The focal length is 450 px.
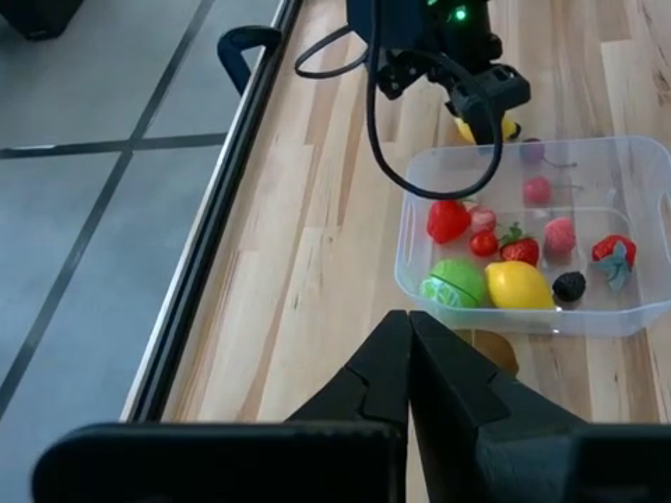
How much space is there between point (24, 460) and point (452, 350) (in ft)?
5.708

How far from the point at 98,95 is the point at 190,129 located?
684 millimetres

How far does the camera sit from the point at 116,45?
8.329 ft

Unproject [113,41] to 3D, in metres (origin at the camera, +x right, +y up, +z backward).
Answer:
(-1.196, 1.143, -2.562)

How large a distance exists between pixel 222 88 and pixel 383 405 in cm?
221.1

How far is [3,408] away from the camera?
153.0 cm

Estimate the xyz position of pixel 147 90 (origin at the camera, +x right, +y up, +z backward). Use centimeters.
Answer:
(-88.8, 76.8, -223.4)

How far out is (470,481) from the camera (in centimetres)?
6.0

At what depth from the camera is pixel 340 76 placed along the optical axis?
586 millimetres

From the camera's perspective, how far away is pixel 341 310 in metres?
0.416

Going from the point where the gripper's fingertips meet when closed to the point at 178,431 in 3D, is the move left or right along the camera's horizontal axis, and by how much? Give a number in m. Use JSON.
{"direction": "left", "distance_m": 0.031}

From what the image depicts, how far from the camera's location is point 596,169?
0.397 meters

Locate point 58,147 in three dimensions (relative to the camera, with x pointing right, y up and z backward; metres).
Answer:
(-1.275, 0.480, -2.196)

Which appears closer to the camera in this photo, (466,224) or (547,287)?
(547,287)

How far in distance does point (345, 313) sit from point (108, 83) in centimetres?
243.2

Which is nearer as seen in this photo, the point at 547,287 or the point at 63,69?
the point at 547,287

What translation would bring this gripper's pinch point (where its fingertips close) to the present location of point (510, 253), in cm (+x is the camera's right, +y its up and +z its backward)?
(13.3, 1.8, -27.2)

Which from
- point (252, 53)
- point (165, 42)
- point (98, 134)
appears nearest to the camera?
point (252, 53)

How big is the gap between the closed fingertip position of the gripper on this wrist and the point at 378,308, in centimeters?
30.0

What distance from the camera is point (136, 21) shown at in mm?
2610

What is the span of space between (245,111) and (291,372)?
1.176ft

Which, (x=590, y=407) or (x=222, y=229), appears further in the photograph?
(x=222, y=229)

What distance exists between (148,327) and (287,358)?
1.258 meters

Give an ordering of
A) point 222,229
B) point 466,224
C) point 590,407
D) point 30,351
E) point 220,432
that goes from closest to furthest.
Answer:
1. point 220,432
2. point 590,407
3. point 466,224
4. point 222,229
5. point 30,351

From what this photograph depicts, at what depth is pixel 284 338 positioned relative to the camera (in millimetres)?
420

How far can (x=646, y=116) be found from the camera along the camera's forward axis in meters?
0.425

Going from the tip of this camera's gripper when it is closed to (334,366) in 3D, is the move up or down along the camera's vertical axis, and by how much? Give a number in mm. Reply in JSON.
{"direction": "down", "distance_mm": 80}
